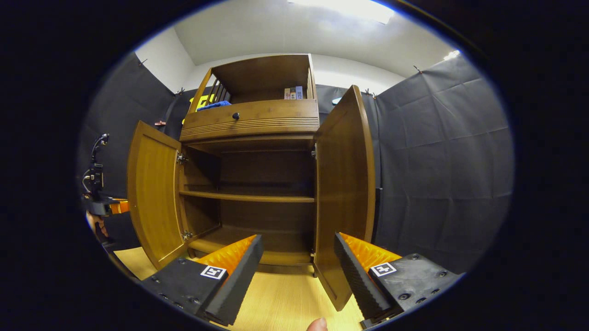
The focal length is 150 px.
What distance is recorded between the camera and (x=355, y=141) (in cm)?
20.5

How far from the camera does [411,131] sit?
777 millimetres

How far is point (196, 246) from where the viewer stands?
0.459 meters

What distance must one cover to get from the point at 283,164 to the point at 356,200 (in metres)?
0.640

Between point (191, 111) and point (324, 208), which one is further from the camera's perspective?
point (191, 111)

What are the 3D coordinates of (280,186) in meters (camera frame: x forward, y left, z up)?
(0.798, 0.085, -0.110)

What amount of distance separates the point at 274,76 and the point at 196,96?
494 mm

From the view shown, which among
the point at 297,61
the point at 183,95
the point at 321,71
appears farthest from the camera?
the point at 321,71

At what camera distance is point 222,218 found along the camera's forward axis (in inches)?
31.63

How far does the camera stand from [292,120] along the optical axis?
1.544ft

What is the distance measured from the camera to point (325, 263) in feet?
1.029

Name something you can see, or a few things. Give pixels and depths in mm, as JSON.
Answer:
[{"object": "shoe cabinet", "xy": [257, 184], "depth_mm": 801}]

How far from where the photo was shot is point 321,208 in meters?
0.393

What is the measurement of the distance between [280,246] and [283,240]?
0.076 metres

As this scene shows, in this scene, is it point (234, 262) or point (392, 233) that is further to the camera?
point (392, 233)

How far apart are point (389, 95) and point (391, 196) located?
1.008 m

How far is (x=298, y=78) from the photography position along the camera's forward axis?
30.72 inches

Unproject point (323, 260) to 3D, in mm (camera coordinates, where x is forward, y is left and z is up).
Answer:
(334, -78, -292)
